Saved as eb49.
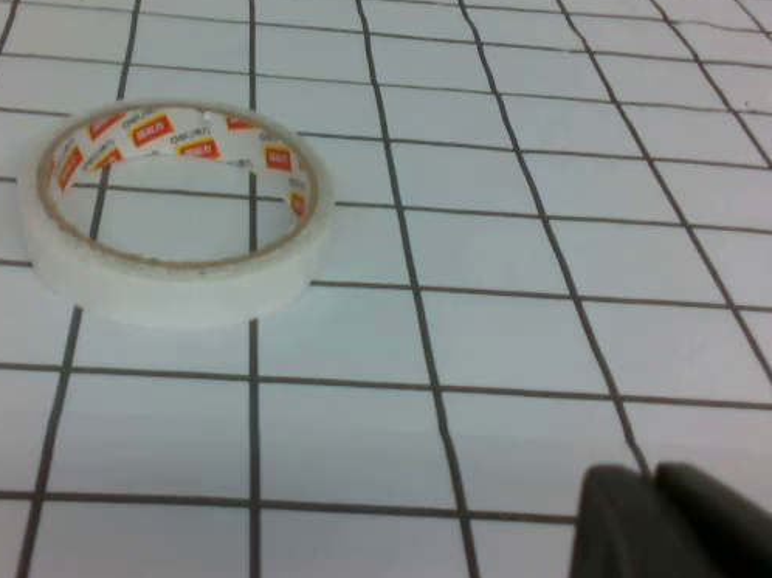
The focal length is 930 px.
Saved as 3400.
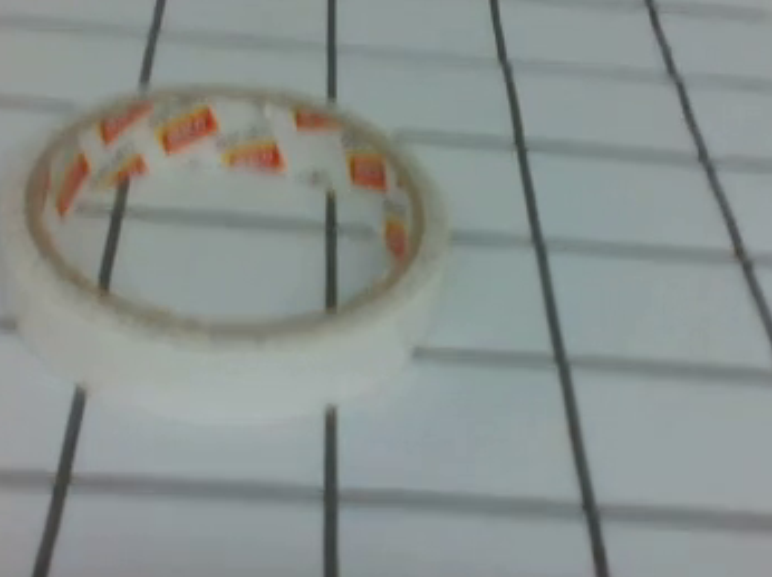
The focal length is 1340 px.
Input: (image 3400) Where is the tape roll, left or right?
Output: Left
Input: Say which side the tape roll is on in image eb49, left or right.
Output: Left
